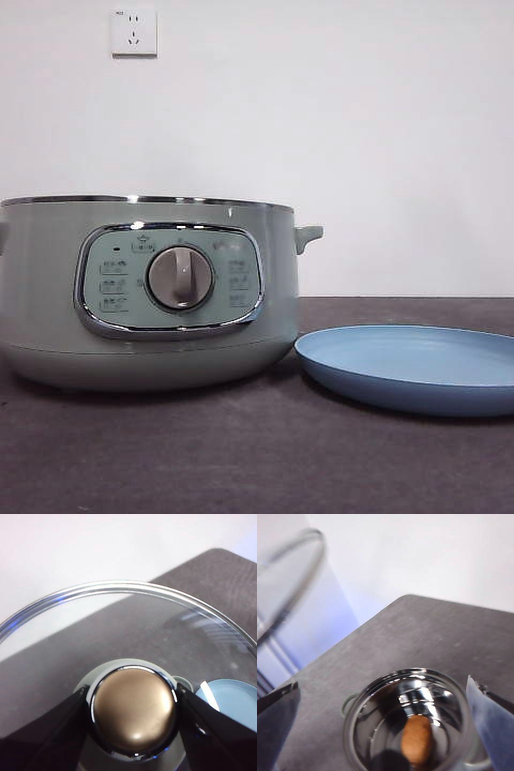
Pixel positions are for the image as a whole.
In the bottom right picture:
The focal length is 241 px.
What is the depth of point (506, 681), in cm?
57.1
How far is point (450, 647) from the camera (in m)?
0.727
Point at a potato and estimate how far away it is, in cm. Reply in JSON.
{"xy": [418, 739], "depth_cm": 42.0}
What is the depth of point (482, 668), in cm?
62.4
